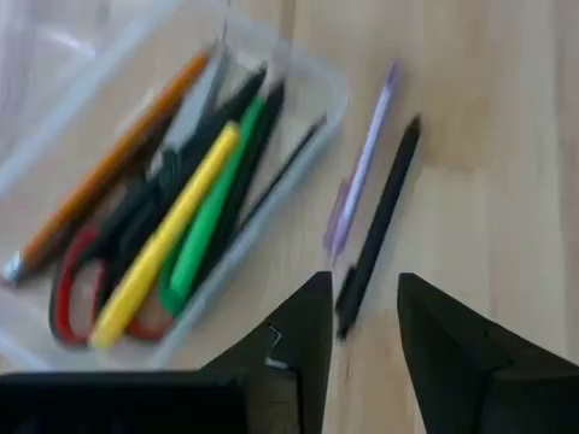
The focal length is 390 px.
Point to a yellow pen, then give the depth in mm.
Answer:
[170, 235], 228 mm

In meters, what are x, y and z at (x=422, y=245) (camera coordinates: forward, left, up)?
(0.237, -0.083, -0.018)

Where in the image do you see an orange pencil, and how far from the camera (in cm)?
[110,157], 25.4 cm

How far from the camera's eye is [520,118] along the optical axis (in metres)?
0.247

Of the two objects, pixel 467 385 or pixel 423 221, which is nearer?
pixel 467 385

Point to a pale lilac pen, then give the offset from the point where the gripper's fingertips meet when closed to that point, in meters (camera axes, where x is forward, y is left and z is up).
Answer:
[361,163], offset (0.142, -0.025, 0.055)

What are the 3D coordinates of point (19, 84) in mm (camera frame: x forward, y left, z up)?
(278, 178, 88)

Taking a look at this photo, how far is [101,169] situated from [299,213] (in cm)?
12.5

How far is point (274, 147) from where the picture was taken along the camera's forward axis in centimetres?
25.8

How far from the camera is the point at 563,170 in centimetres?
23.9

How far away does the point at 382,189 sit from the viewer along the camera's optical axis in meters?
0.247

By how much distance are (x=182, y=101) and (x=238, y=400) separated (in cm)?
25.9

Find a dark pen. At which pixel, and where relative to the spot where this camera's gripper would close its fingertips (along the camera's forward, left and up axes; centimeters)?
(381,217), offset (13.0, -3.6, 2.0)

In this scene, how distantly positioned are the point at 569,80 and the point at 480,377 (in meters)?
0.280

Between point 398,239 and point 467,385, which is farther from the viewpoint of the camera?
point 398,239

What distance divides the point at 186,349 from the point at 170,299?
0.033 metres

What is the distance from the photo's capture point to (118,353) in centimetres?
23.3

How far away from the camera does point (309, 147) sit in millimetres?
256

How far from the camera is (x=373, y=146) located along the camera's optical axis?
0.253m

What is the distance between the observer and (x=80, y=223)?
249 mm

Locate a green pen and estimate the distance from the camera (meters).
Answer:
(218,198), 0.238 meters

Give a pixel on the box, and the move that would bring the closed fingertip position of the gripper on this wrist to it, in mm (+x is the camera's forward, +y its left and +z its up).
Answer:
(13,206), offset (150, 191, 27)
